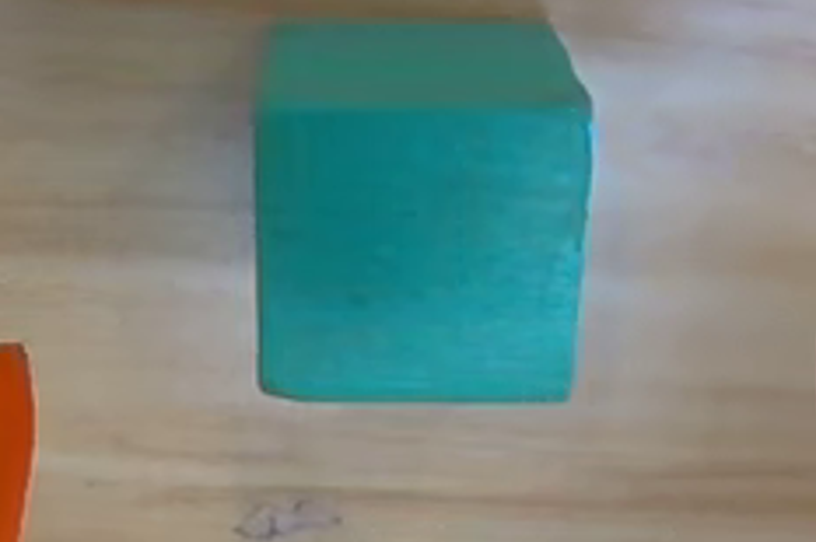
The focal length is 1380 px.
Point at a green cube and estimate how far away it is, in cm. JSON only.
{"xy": [422, 148], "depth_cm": 16.2}
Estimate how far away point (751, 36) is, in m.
0.197
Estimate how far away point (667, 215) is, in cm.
20.9
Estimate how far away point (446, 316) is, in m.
0.171
